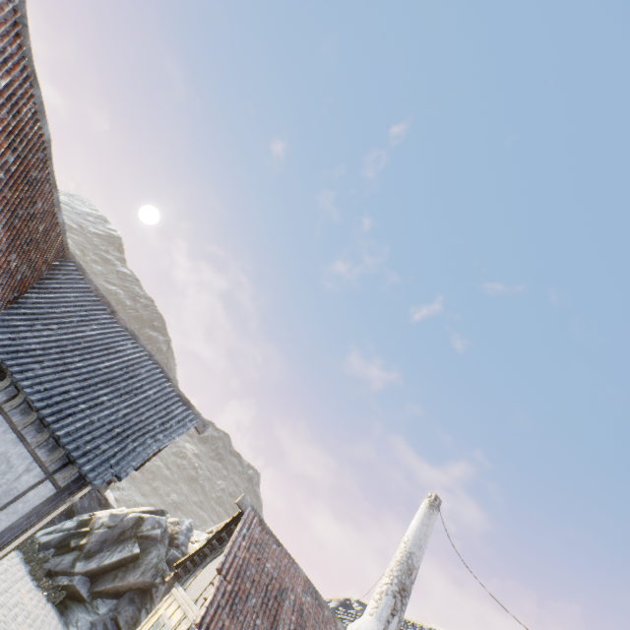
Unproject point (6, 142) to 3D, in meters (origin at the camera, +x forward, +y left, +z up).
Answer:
(6.07, 5.95, 3.33)

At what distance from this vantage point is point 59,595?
1198 cm

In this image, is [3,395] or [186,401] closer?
[3,395]

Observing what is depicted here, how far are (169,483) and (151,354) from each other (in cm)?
6904

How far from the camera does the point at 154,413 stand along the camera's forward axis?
909 centimetres

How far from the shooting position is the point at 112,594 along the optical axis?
12.9 metres

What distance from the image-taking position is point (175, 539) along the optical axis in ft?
51.1

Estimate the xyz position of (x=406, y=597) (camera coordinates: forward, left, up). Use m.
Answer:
(11.45, -3.31, -10.25)

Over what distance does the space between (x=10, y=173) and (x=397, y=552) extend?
1686cm

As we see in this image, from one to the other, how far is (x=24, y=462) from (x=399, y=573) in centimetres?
1260

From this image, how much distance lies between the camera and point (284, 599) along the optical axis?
30.5 feet

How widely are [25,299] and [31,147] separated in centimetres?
384

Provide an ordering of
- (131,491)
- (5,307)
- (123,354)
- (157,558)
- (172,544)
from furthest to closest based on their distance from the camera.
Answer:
(131,491) > (172,544) > (157,558) > (123,354) > (5,307)

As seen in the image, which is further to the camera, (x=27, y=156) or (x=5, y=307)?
(x=5, y=307)

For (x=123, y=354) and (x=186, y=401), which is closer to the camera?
(x=123, y=354)

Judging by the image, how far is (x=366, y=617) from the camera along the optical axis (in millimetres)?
10953

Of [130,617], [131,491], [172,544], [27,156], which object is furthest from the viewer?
[131,491]

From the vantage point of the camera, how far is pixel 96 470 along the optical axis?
6.83 metres

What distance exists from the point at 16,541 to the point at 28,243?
7.07 m

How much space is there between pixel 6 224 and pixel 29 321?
2.50 meters

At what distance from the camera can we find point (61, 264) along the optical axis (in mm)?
10203

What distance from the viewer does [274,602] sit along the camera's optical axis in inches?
355

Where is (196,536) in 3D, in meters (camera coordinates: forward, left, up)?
(16.50, 6.21, -11.63)
